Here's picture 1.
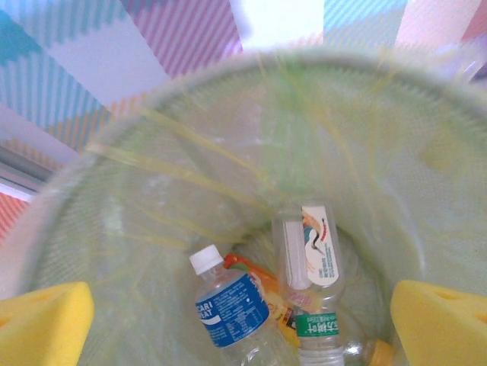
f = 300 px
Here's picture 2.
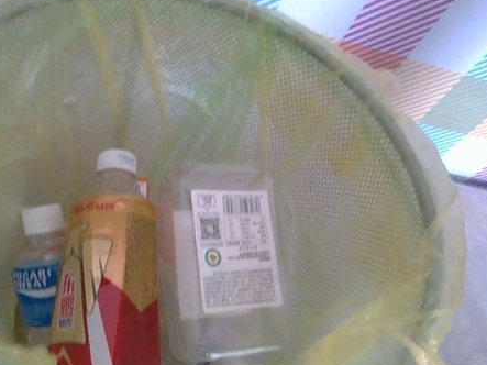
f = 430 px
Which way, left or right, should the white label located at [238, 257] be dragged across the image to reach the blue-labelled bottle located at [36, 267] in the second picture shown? Left
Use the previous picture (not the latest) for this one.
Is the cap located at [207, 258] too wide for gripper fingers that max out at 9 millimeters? Yes
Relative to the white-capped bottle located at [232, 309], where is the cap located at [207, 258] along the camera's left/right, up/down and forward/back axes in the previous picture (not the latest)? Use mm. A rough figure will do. Left: 26 millimeters, up: 41 millimeters, forward: 24 millimeters
